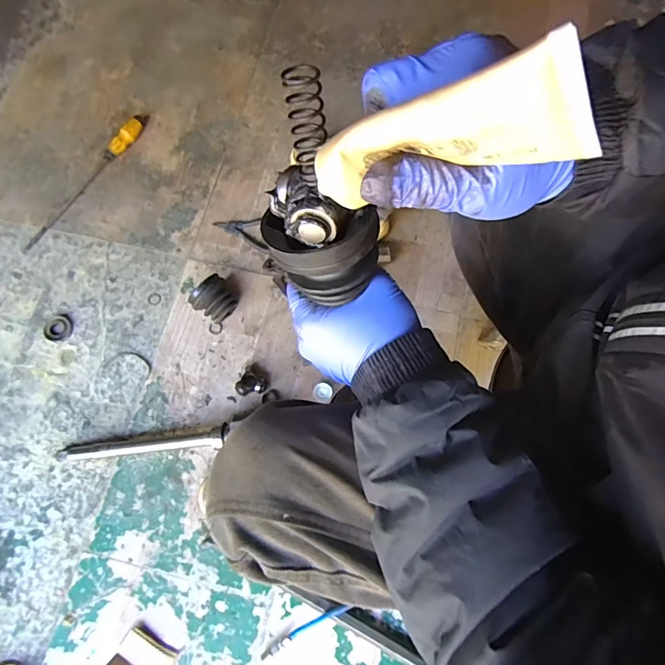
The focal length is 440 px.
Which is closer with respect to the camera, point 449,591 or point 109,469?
point 449,591

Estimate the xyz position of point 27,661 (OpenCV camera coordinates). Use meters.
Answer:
(-0.527, 0.567, 0.761)

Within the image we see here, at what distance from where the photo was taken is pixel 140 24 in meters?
1.294

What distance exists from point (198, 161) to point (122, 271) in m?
0.330

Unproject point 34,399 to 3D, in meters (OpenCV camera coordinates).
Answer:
(-0.614, 0.138, 0.910)

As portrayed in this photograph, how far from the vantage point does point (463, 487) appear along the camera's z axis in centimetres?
27.0

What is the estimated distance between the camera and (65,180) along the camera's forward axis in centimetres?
108.4

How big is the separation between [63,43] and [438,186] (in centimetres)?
151.5

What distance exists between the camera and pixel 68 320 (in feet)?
3.157

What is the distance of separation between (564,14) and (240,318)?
4.142 ft

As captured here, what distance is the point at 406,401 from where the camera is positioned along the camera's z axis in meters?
0.284

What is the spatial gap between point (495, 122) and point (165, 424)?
85.1 cm

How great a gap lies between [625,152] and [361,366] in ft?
0.672

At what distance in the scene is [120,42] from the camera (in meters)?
1.265

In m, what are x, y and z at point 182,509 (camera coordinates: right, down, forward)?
(-0.282, 0.333, 0.832)

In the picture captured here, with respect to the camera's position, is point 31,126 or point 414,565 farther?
point 31,126

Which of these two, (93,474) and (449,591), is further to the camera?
(93,474)

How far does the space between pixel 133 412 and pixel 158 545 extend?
0.259 m

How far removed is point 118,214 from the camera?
104.4cm

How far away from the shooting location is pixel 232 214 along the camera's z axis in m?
1.029

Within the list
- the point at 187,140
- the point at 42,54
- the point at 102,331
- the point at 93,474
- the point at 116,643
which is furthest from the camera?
the point at 42,54

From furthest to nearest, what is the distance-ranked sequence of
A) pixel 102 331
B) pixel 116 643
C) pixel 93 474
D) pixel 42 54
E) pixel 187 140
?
pixel 42 54, pixel 187 140, pixel 102 331, pixel 93 474, pixel 116 643

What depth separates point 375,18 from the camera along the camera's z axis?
1242 mm
